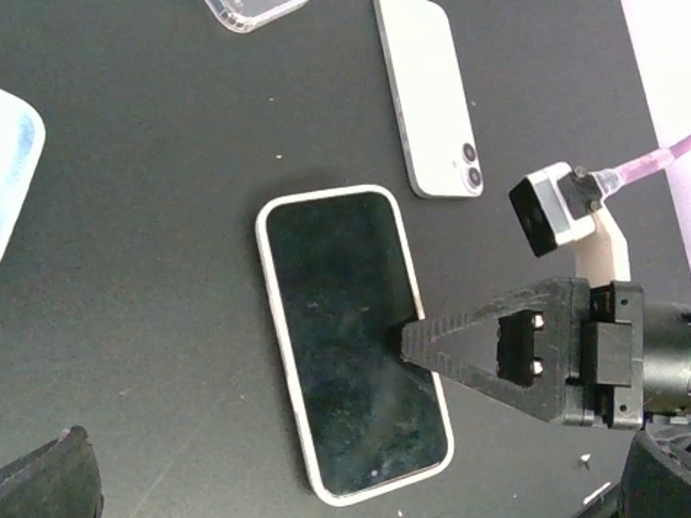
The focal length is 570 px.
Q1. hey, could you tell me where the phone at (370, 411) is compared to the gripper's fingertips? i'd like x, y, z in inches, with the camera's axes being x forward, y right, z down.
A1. (7.8, 0.2, 1.5)

